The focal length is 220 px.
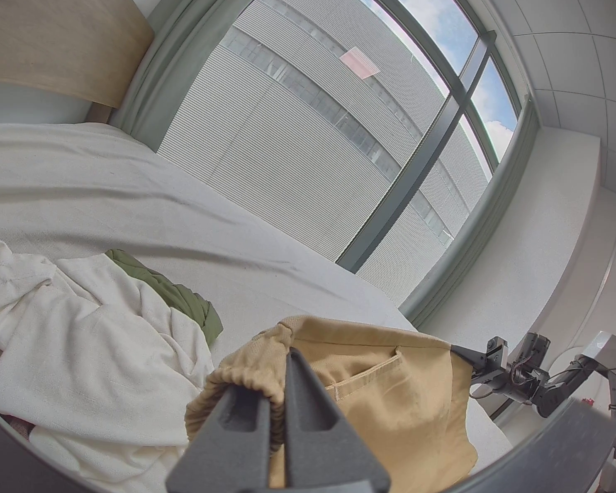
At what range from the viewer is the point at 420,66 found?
3.731 feet

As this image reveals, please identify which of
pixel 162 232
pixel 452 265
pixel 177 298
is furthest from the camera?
pixel 452 265

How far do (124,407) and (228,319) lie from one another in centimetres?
21.1

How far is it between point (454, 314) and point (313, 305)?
5.916 feet

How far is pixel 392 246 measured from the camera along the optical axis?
4.916ft

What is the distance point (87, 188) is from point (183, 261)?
23.6 centimetres

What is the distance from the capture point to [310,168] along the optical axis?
46.10 inches

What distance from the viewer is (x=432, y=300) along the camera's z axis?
5.851 feet

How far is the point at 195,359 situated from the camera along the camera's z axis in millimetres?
163

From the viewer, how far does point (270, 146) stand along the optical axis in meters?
1.042

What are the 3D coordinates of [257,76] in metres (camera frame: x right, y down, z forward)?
(-0.222, -0.852, 0.873)

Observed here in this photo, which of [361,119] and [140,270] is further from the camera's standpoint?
[361,119]

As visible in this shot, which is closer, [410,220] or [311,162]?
[311,162]

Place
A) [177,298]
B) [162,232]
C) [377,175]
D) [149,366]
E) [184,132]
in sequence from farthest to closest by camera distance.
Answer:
[377,175] → [184,132] → [162,232] → [177,298] → [149,366]

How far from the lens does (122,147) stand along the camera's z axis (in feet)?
1.684

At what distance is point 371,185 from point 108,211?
138.3cm

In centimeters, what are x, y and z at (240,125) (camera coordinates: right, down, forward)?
(-32.1, -60.6, 94.6)

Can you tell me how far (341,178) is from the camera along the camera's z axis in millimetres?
1266

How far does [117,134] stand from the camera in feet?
1.903

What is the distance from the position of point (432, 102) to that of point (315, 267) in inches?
58.40

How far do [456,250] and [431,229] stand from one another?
32.7cm

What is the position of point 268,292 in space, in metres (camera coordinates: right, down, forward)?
(-0.082, 0.098, 0.446)

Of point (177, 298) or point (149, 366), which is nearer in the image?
point (149, 366)
